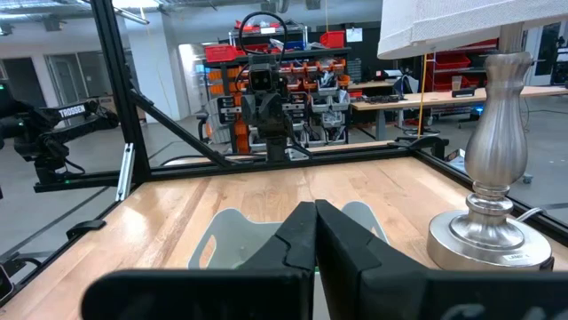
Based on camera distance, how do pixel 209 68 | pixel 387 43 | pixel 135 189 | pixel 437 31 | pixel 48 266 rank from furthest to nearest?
pixel 209 68 > pixel 135 189 > pixel 48 266 > pixel 387 43 > pixel 437 31

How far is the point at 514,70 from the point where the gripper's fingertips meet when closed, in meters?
0.298

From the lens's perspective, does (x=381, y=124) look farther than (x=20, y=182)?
No

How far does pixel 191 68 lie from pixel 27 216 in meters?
3.260

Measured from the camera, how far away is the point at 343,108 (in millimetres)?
2164

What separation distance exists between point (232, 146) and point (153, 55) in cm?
320.3

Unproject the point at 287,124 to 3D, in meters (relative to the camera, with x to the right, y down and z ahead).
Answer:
(0.004, -0.091, 0.718)

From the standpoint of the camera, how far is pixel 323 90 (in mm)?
2122

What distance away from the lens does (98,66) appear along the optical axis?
4.471m

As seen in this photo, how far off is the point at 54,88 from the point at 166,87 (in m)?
1.671

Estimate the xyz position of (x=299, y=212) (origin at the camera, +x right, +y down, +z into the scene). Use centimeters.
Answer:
(0.4, 1.6, 9.0)

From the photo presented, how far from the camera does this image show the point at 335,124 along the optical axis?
7.443 feet

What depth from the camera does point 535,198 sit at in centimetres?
214.2

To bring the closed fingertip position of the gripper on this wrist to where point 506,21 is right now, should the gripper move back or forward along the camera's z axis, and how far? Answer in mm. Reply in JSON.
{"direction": "forward", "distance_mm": 87}

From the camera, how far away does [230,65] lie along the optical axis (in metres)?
2.431

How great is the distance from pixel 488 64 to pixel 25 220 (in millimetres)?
3425

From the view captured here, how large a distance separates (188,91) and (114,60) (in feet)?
15.639

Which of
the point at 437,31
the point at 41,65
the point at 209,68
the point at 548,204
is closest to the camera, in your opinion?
the point at 437,31

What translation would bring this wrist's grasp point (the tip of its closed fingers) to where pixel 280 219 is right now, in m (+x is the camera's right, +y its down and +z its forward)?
(-0.020, 0.082, 0.389)

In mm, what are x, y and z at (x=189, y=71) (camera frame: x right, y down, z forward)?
(-1677, -1564, 4981)

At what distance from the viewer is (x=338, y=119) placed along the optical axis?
2.255 metres

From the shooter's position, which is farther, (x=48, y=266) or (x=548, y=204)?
(x=548, y=204)

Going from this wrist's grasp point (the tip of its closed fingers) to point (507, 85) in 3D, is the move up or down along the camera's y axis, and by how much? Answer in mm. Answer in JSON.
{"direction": "up", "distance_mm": 95}

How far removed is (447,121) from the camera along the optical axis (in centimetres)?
403.6

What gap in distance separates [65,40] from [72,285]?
17.836 ft

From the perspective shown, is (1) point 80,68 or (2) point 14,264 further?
(1) point 80,68

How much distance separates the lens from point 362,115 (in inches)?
111.38
